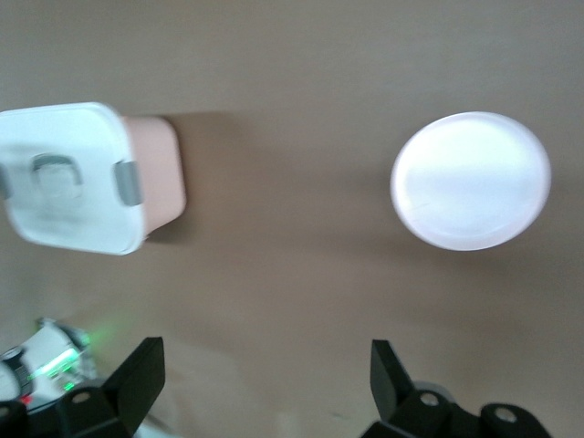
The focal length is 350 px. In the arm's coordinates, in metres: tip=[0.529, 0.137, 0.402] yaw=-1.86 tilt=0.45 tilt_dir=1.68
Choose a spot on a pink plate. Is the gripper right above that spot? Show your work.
Pink plate: pixel (470, 180)
Where the gripper would land: (395, 190)
Offset right in the picture ~ 0.097 m
Offset up in the picture ~ 0.018 m
Picture right, in the arm's axes = (cos(yaw), sin(yaw)) = (cos(-1.86), sin(-1.86)) = (-0.285, -0.958)
Picture up, in the arm's axes = (-sin(yaw), cos(yaw)) = (0.958, -0.285)
Move = offset right * picture right + offset up * picture up = 0.097 * (-0.285, -0.958) + 0.018 * (0.958, -0.285) = (-0.010, -0.098) m
Goal = tip + move = (0.529, 0.137) + (-0.010, -0.098) = (0.519, 0.039) m
Distance to move = sqrt((-0.010)**2 + (-0.098)**2) = 0.099 m
Lined up (within 0.02 m)? 0.099 >= 0.02, so no
